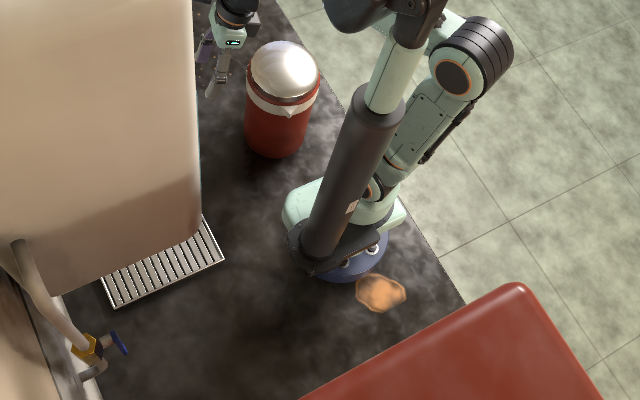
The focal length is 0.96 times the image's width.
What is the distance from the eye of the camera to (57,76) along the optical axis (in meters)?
0.39

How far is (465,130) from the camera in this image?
7.671ft

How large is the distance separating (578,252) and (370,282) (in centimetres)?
136.7

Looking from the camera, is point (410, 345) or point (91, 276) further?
point (91, 276)

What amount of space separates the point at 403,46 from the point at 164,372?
725 mm

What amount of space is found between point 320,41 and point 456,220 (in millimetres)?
876

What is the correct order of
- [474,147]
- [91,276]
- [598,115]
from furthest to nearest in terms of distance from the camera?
1. [598,115]
2. [474,147]
3. [91,276]

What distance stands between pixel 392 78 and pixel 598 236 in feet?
6.50

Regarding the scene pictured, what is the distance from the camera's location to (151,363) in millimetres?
999

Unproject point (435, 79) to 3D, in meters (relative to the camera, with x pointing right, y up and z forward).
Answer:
(0.117, 0.122, 0.619)

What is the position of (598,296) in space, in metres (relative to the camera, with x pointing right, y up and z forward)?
(0.970, -0.336, 2.137)

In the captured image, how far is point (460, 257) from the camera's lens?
83.30 inches

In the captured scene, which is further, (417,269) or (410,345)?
(417,269)

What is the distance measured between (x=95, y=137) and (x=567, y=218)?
208.5 cm

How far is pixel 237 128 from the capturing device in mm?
1202

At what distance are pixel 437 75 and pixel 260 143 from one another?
581 millimetres

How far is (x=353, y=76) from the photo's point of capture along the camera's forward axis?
2360 millimetres

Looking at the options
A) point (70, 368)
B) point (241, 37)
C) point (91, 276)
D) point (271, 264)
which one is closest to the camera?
point (91, 276)

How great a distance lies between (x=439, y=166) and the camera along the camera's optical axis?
7.395 ft

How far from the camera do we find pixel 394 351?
0.44m

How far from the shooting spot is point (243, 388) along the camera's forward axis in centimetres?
100.5

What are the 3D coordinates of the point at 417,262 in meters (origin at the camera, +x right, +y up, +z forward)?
(0.182, -0.117, 1.145)
